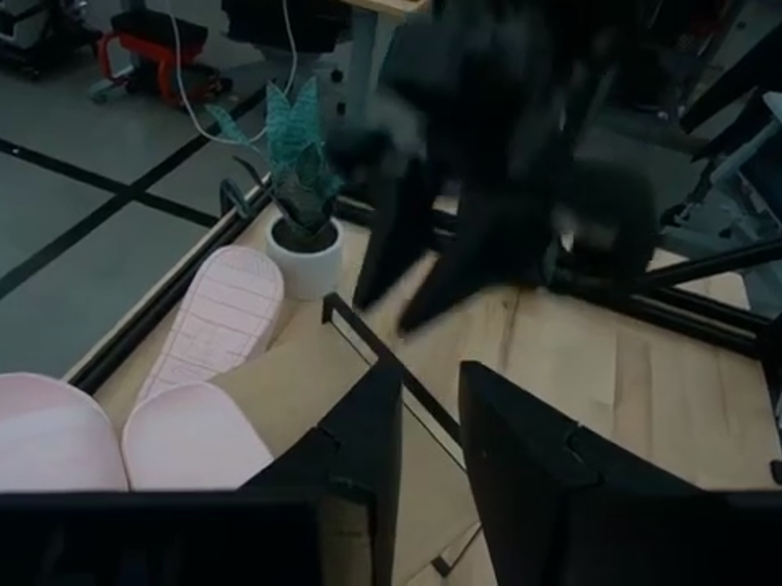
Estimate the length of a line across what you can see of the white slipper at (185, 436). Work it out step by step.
Physical span ≈ 8.0 cm
Opposite edges: (123, 436), (258, 436)
Span in the image = 258 - 123 = 135 px
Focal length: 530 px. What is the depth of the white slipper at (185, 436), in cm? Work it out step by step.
Distance = focal length × physical span / span in the image = 530 × 8.0 / 135 = 31.4 cm
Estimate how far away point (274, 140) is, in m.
0.601
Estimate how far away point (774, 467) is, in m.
0.587
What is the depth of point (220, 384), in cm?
39.7
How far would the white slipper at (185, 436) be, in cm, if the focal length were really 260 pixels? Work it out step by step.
Distance = focal length × physical span / span in the image = 260 × 8.0 / 135 = 15.4 cm
